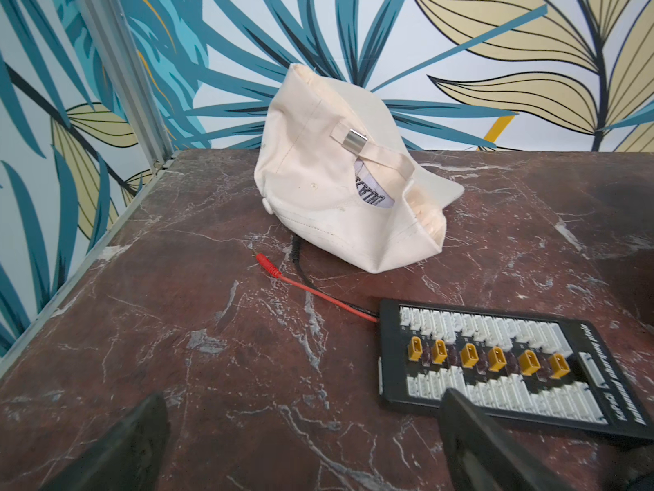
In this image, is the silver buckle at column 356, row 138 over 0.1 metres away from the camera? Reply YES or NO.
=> YES.
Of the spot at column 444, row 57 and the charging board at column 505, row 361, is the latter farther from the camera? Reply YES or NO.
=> NO.
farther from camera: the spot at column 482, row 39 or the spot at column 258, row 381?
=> The spot at column 482, row 39.
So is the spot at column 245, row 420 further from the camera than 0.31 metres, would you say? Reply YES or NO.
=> NO.
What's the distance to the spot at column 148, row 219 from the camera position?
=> 0.295 metres.
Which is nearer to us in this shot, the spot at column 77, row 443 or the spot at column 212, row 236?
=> The spot at column 77, row 443.
